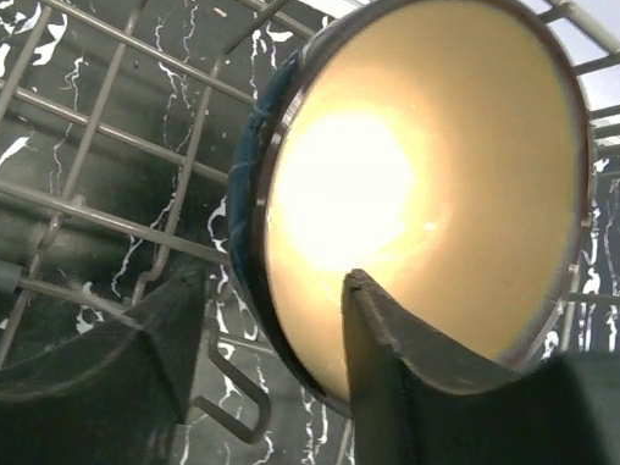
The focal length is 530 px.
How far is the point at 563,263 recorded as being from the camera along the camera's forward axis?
0.183m

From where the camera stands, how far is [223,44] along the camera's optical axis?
272 mm

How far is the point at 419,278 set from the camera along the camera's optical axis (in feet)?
0.607

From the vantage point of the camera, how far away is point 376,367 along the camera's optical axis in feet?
0.307

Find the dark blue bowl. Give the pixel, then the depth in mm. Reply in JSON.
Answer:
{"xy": [426, 176], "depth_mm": 184}

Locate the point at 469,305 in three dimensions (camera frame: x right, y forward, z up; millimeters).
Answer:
(55, 184, -25)

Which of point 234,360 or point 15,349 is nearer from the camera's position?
point 15,349

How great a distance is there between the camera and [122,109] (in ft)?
0.798

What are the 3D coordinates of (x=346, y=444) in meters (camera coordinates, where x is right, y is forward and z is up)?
(0.020, 0.304, -0.120)

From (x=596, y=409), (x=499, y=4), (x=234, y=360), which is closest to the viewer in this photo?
(x=596, y=409)

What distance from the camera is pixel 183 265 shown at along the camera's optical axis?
256 millimetres

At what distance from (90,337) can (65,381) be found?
0.083ft

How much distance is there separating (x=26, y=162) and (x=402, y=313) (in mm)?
185

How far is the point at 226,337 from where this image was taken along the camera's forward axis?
26.7 centimetres

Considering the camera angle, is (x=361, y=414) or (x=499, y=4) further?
(x=499, y=4)

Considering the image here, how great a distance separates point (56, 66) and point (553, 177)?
207 millimetres

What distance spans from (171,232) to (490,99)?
0.510 ft

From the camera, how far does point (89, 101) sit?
0.235 meters
